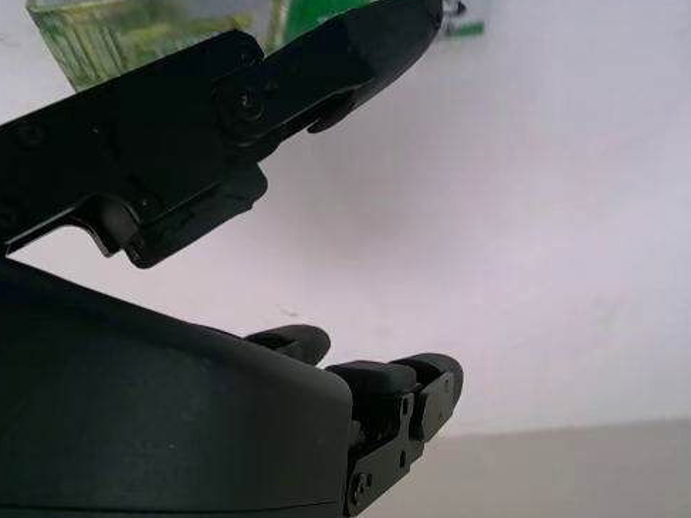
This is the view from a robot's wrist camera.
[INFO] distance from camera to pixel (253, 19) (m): 0.173
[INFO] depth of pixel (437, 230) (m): 0.317
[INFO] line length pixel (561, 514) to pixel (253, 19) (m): 0.628
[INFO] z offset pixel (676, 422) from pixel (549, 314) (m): 0.176
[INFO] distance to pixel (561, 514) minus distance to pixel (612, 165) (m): 0.344
